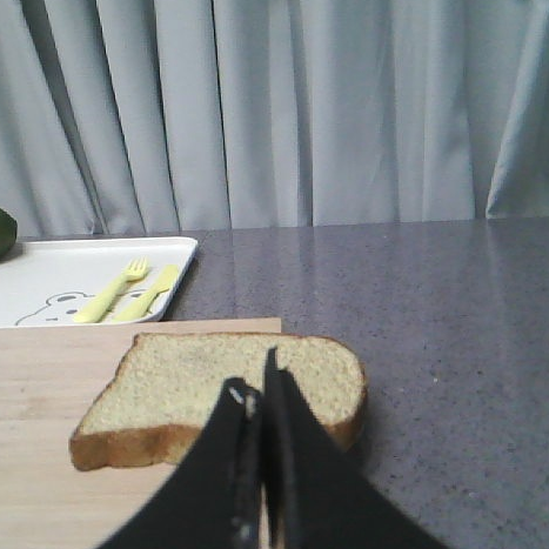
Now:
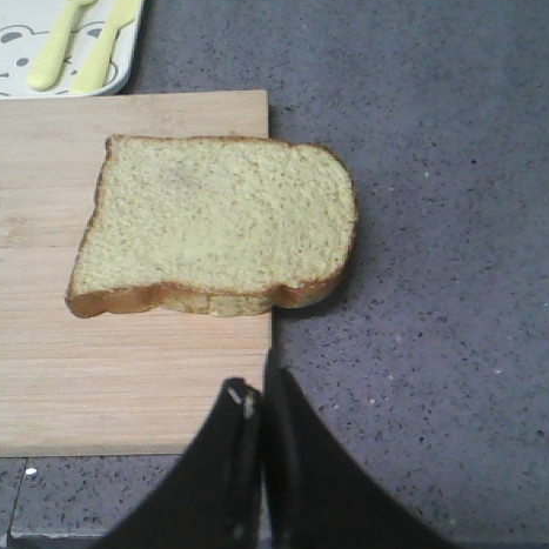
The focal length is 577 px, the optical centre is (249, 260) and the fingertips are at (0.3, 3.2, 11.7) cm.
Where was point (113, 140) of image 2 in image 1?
[141, 335]
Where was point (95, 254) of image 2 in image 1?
[107, 406]
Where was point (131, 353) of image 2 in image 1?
[125, 500]
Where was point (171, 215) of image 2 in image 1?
[185, 380]
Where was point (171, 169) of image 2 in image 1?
[190, 352]
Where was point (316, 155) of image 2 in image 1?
[325, 343]
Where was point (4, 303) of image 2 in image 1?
[4, 460]
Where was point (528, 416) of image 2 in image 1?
out of view
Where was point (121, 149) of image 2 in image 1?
[147, 341]
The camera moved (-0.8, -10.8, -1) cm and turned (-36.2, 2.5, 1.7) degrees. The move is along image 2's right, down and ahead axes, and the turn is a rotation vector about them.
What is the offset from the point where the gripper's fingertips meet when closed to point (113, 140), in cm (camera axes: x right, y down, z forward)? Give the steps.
Match in image 1: (141, 335)
Lens distortion: small
Corrected for the turn = (141, 335) rotated by (36.2, -2.5, -1.7) degrees = (94, -54)
Parallax in y = -54 - 140 = -194 px
Pixels from centre = -54 - 260 = -314 px
Depth = (focal length * move down - pixels from centre * move ahead) / parallax = (577 * (-10.8) - (-314) * (-1)) / (-194) = (-6231.6 - 314) / (-194) = -6545.6 / (-194) = 33.7 cm
Right of the camera = (x - centre x) * depth / focal length = (113 - 249) * 33.7 / 577 = -7.9 cm
Down from the camera = (y - centre y) * depth / focal length = (140 - 260) * 33.7 / 577 = -7.0 cm
From the fingertips = (right, down, depth) - fingertips = (-7.9, -7.0, 33.7) - (0.3, 3.2, 11.7) = (-8.2, -10.2, 22.0) cm
If I closed now, would that point be between the fingertips? no
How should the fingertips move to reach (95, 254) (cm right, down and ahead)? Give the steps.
Match in image 1: (107, 406)
Lens distortion: small
Corrected for the turn = (107, 406) rotated by (36.2, -2.5, -1.7) degrees = (71, 31)
Parallax in y = 31 - 254 = -223 px
Pixels from centre = 31 - 260 = -229 px
Depth = (focal length * move down - pixels from centre * move ahead) / parallax = (577 * (-10.8) - (-229) * (-1)) / (-223) = (-6231.6 - 229) / (-223) = -6460.6 / (-223) = 29.0 cm
Right of the camera = (x - centre x) * depth / focal length = (95 - 249) * 29.0 / 577 = -7.7 cm
Down from the camera = (y - centre y) * depth / focal length = (254 - 260) * 29.0 / 577 = -0.3 cm
From the fingertips = (right, down, depth) - fingertips = (-7.7, -0.3, 29.0) - (0.3, 3.2, 11.7) = (-8.0, -3.5, 17.3) cm
If I closed now, would that point be between the fingertips? no
